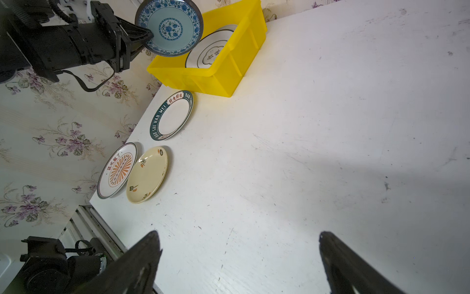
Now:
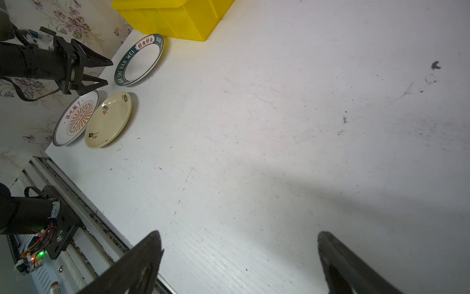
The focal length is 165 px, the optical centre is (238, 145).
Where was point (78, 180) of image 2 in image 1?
[121, 234]
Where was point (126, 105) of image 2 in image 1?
[163, 160]
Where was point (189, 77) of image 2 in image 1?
[219, 133]
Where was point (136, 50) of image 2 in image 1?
[168, 105]
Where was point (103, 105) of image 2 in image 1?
[142, 159]
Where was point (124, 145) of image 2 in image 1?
[163, 200]
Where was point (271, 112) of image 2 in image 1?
[306, 173]
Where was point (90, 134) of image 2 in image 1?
[131, 188]
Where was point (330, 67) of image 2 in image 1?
[361, 127]
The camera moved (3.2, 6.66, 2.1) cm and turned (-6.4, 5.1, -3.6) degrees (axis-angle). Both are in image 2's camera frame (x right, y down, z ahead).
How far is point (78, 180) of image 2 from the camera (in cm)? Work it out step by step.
Same point in image 1: (121, 234)
Lens distortion: small, but non-square pixels can throw off triangulation
Estimated depth ≈ 38.3 cm
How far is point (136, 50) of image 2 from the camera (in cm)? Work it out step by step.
Same point in image 1: (168, 105)
Lens distortion: small, but non-square pixels can throw off triangulation
Estimated depth ≈ 51.4 cm
